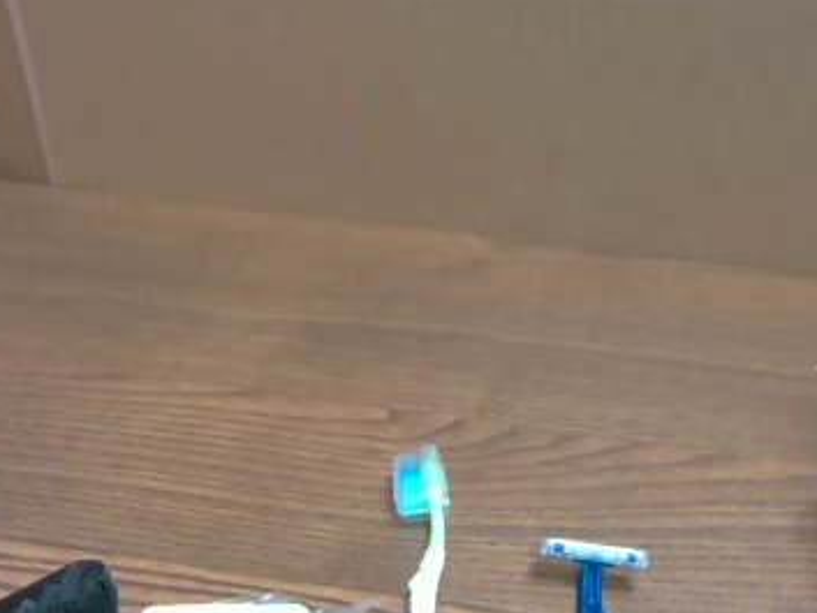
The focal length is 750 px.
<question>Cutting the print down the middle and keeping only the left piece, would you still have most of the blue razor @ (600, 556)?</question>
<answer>no</answer>
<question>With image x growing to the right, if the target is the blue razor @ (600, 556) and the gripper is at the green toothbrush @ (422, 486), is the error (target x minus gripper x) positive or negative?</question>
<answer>positive</answer>
